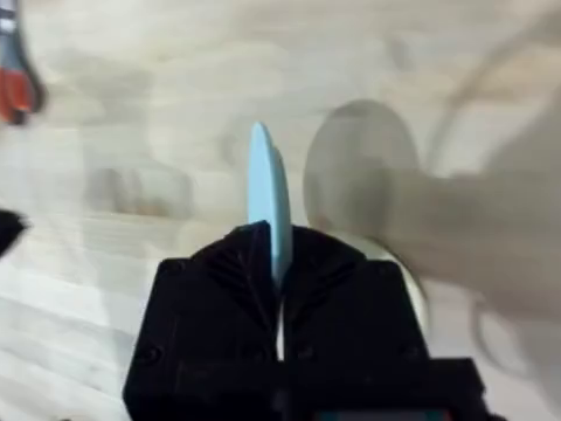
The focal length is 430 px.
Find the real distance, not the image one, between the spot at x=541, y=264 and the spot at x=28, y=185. approx. 53.0 centimetres
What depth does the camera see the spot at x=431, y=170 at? approx. 27.7 centimetres
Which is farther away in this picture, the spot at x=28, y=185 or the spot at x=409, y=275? the spot at x=28, y=185
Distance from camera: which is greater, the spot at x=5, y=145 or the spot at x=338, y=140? the spot at x=5, y=145
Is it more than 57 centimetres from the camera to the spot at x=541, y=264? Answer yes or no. no
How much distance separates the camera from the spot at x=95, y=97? approx. 42.3 centimetres
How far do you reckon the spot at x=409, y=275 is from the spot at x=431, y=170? approx. 7.3 centimetres
